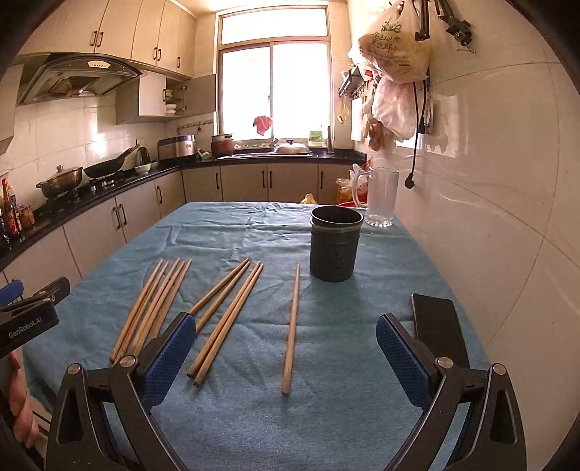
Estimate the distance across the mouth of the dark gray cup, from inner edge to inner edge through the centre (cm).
7.2

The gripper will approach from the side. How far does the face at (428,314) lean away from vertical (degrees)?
89

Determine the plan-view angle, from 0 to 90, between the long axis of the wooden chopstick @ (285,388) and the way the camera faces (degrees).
4

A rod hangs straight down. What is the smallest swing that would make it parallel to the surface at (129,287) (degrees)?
90

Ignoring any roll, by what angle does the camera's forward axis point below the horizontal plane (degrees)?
25

